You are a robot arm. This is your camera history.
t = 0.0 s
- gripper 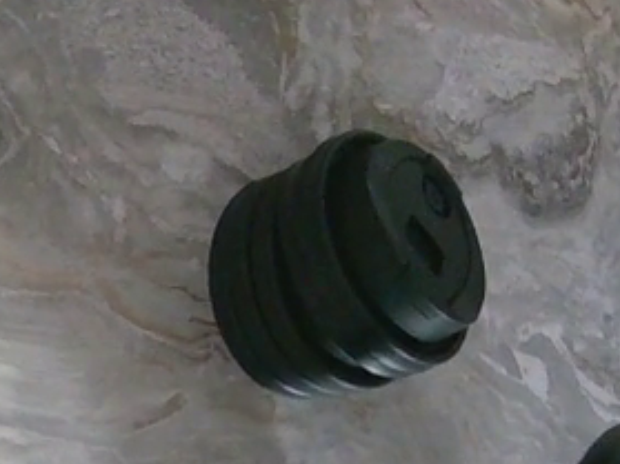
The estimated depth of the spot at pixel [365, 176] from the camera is 12 inches.
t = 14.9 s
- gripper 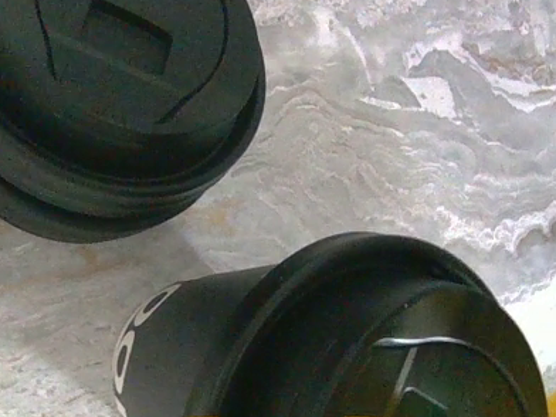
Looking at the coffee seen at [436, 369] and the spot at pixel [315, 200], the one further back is the spot at pixel [315, 200].
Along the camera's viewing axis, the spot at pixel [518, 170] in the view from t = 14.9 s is 12 inches out.
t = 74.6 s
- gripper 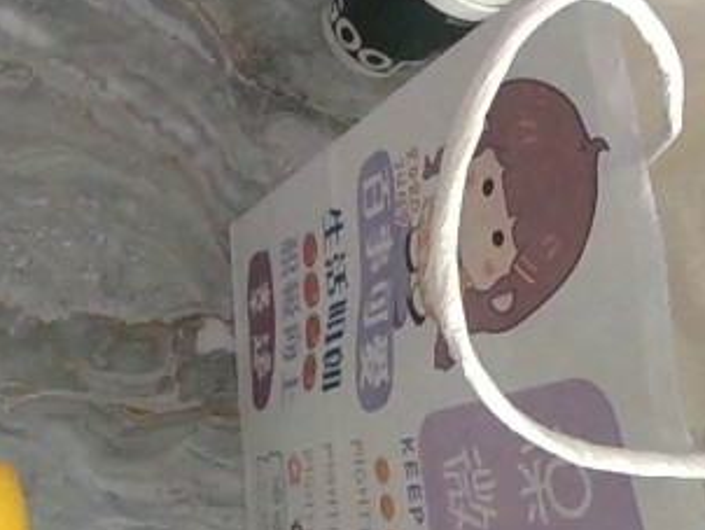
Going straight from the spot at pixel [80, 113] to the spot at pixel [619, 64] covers 12 inches.
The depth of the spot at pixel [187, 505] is 17 inches.
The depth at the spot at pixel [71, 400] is 16 inches.
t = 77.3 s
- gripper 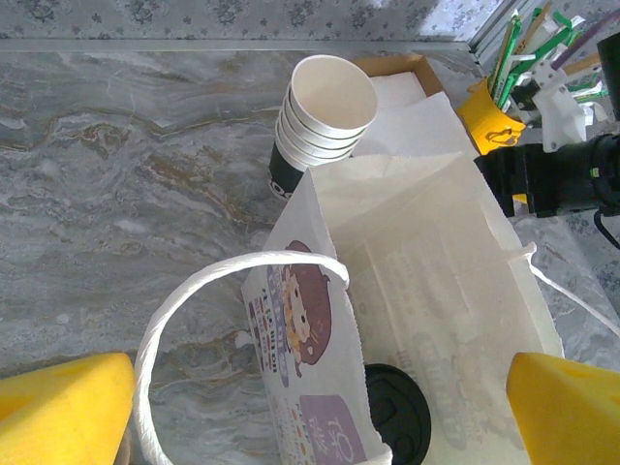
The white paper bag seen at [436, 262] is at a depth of 11 inches.
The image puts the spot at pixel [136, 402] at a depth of 4 inches.
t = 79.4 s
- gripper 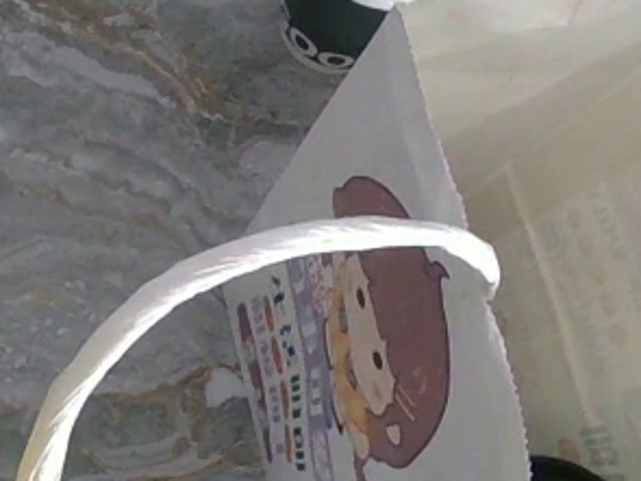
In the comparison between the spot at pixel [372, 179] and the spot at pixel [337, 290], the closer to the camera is the spot at pixel [372, 179].
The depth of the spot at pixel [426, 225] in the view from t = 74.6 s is 12 inches.
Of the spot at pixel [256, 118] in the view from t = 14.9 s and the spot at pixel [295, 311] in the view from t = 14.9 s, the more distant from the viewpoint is the spot at pixel [256, 118] in the view from t = 14.9 s.
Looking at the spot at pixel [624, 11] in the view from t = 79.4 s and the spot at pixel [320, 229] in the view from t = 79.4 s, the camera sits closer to the spot at pixel [320, 229] in the view from t = 79.4 s.
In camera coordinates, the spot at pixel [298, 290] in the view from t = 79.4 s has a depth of 12 inches.
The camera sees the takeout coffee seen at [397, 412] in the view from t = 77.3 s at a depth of 12 inches.
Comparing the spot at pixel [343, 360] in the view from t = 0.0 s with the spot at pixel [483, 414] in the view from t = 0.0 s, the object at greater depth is the spot at pixel [483, 414] in the view from t = 0.0 s.
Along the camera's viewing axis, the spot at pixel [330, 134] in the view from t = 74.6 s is 20 inches out.
